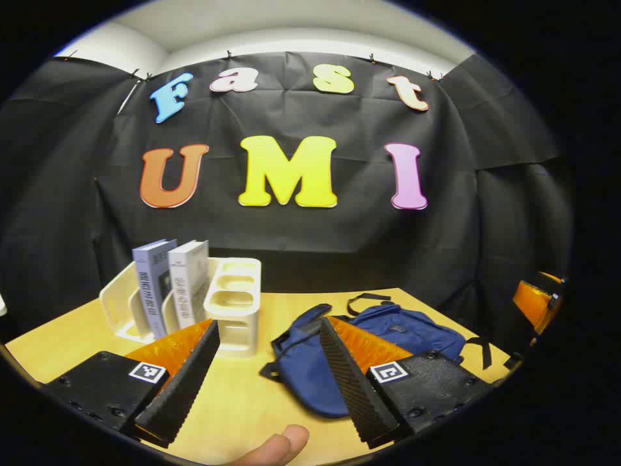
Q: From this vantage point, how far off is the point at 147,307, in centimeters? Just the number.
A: 28
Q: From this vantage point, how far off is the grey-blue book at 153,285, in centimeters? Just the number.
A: 29
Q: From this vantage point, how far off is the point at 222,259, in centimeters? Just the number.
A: 48
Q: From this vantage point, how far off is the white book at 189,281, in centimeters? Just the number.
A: 31
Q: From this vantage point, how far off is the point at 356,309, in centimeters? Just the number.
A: 61
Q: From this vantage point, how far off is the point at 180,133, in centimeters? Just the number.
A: 62
